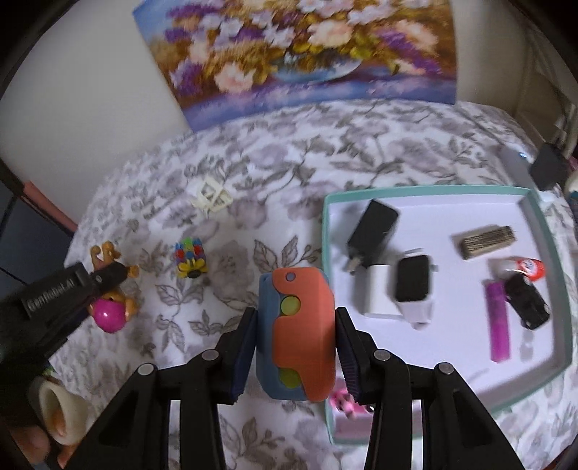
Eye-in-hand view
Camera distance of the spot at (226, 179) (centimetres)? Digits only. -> 31.9
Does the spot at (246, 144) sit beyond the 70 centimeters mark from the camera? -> Nope
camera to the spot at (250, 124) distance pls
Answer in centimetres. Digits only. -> 37.8
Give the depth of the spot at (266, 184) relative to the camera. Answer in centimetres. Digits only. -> 29.0
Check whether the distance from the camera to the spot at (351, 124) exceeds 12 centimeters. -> Yep
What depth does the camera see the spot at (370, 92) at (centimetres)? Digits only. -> 32.0
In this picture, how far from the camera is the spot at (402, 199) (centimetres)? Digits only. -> 21.4
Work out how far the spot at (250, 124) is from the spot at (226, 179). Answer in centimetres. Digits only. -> 15.3
